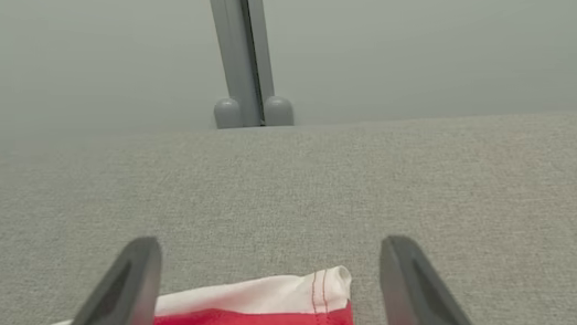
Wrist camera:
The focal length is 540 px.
The spot at pixel x=564, y=173 appears at a camera distance of 0.34 metres.
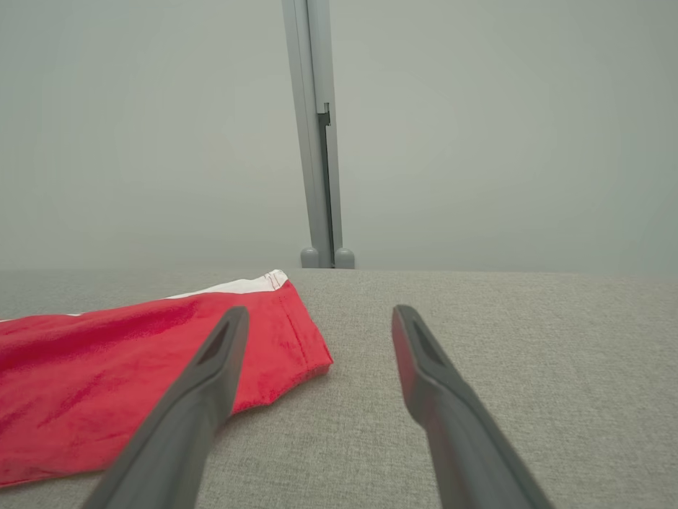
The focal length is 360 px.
The spot at pixel x=622, y=468 appears at a camera distance of 0.18 metres.
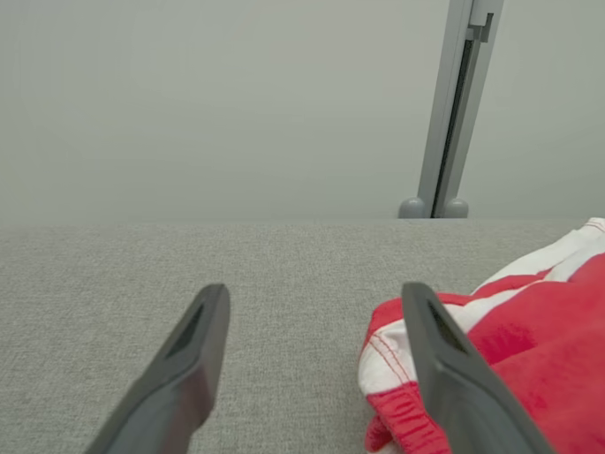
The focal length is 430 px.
The spot at pixel x=588, y=245 appears at a camera distance of 0.29 metres.
